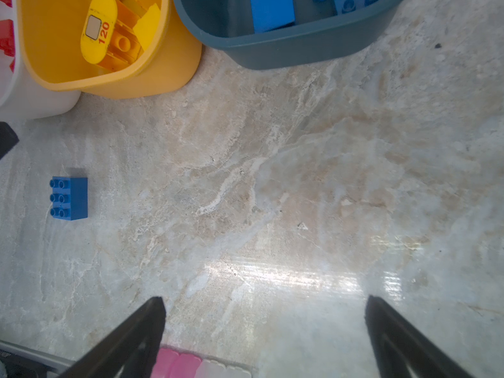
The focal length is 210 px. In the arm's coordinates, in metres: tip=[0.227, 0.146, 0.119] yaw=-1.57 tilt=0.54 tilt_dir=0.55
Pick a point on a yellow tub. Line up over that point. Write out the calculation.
Yellow tub: at (50, 16)
Where the gripper would land: (298, 244)
Offset right in the image ~ -0.236 m
Offset up in the image ~ 0.207 m
Image right, in the arm's axes = (cos(yaw), sin(yaw)) = (cos(-1.57), sin(-1.57)) = (0.001, -1.000)
Image up, in the arm's axes = (-sin(yaw), cos(yaw)) = (1.000, 0.001)
Move = offset right * image right + offset up * image up = -0.236 * (0.001, -1.000) + 0.207 * (1.000, 0.001) = (0.207, 0.236) m
New position = tip + move = (0.227, 0.146) + (0.207, 0.236) = (0.434, 0.382) m
Distance to move = sqrt(0.207**2 + 0.236**2) = 0.314 m
Lined up to begin with (within 0.02 m)? 0.314 >= 0.02, so no
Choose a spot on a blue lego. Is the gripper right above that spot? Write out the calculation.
Blue lego: at (69, 188)
Where the gripper would land: (298, 244)
Offset right in the image ~ -0.265 m
Offset up in the image ~ 0.046 m
Image right, in the arm's axes = (cos(yaw), sin(yaw)) = (cos(-1.57), sin(-1.57)) = (0.001, -1.000)
Image up, in the arm's axes = (-sin(yaw), cos(yaw)) = (1.000, 0.001)
Move = offset right * image right + offset up * image up = -0.265 * (0.001, -1.000) + 0.046 * (1.000, 0.001) = (0.046, 0.265) m
New position = tip + move = (0.227, 0.146) + (0.046, 0.265) = (0.273, 0.411) m
Distance to move = sqrt(0.046**2 + 0.265**2) = 0.269 m
Lined up (within 0.02 m)? 0.269 >= 0.02, so no
